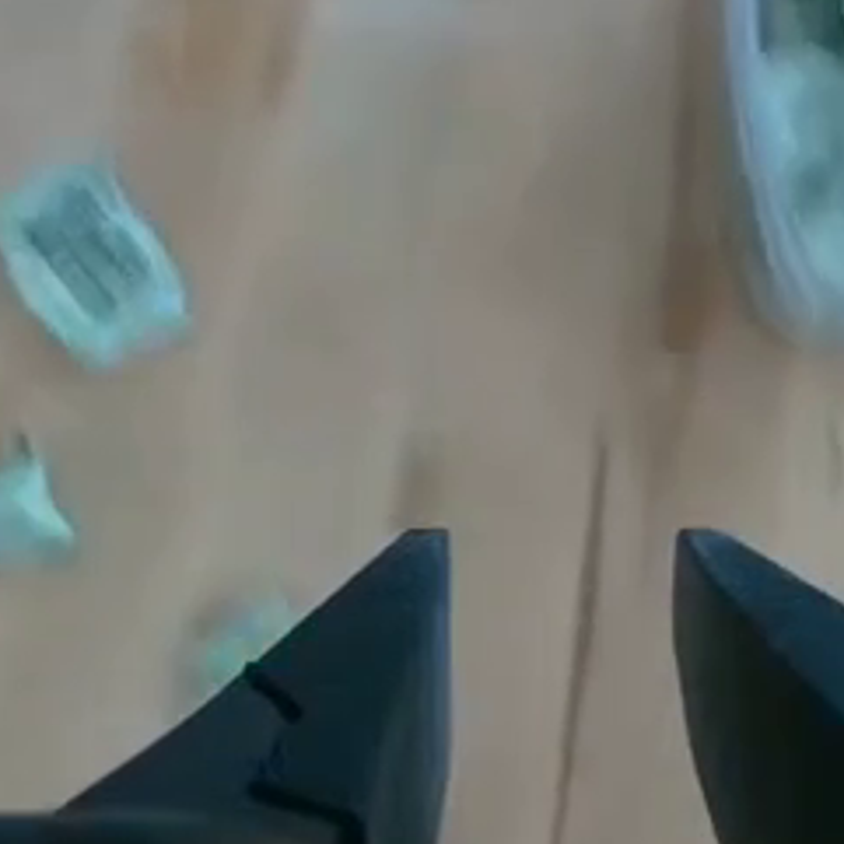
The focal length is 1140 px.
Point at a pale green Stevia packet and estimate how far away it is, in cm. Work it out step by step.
Location: (92, 274)
Edges: (25, 303), (148, 229)
Size in pixels = sqrt((148 - 25)^2 + (303 - 229)^2) = 144 px
Actual size: about 3.2 cm
Depth = focal length * actual size / size in pixels = 1140 * 3.2 / 144 = 25.3 cm
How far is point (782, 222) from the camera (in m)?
0.240
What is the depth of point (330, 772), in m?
0.064
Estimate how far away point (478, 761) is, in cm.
23.6
